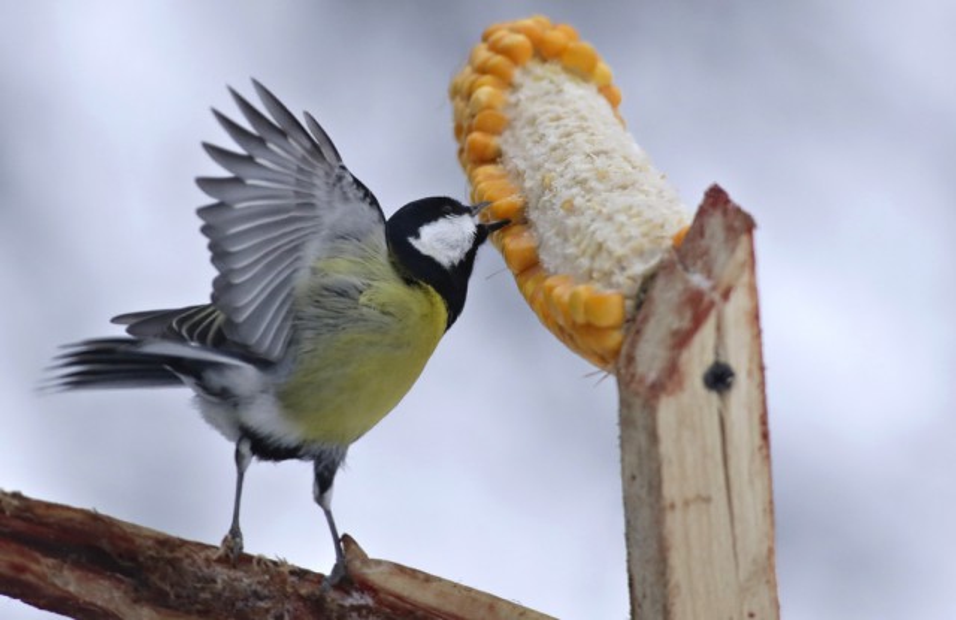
Input: Do you know how wide the corn cob at (563, 181) is?
a. 34.8 cm
b. 4.2 cm
c. 8.5 cm
d. 17.2 cm
Output: b.
Input: How far does the bird at (296, 304) lie from the point of view of this shot?
a. 25.9 cm
b. 48.2 cm
Output: b.
Input: How far away from the viewer does the corn cob at (563, 181) sit?
a. 48.4 cm
b. 29.6 cm
Output: a.
